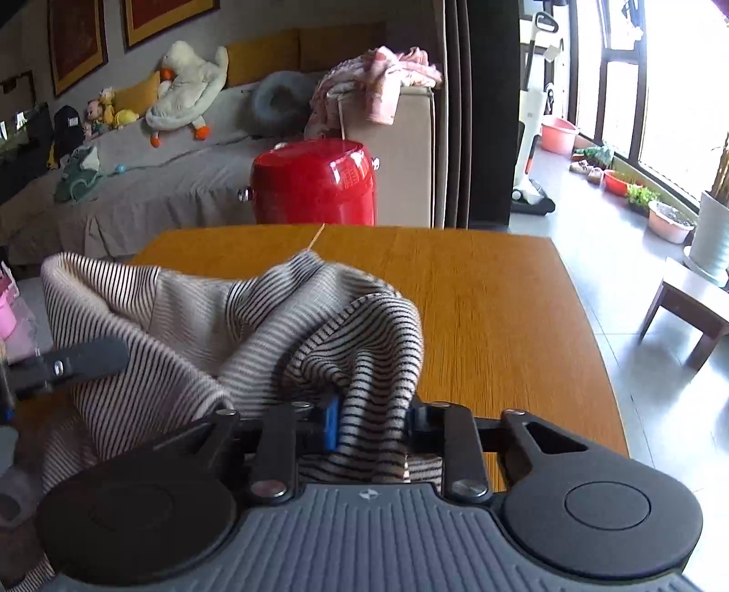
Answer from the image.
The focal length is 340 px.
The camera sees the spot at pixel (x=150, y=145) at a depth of 1395 mm.
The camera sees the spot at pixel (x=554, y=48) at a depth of 1157 mm.
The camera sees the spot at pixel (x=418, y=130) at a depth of 762 mm.
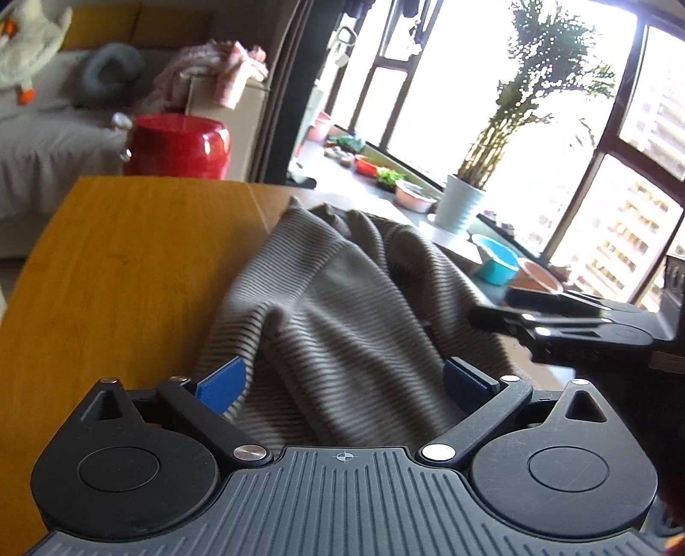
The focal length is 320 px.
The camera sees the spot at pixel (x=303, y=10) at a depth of 836 mm.
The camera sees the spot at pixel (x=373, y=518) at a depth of 44 mm.
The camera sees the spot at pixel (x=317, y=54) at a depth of 1247 mm.
